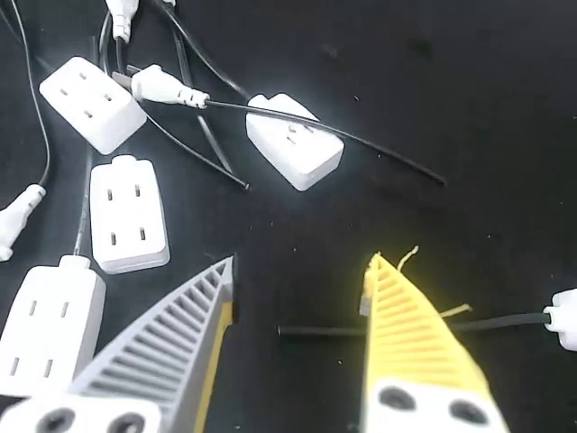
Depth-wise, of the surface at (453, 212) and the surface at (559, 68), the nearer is the surface at (453, 212).
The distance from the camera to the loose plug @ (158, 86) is 8.4 inches.
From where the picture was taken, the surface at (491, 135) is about 9.7 inches away.
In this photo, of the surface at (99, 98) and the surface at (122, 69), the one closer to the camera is the surface at (99, 98).
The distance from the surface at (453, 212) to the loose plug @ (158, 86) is 6.6 inches.
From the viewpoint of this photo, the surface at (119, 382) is 3.1 inches away.
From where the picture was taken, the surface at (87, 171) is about 7.9 inches away.
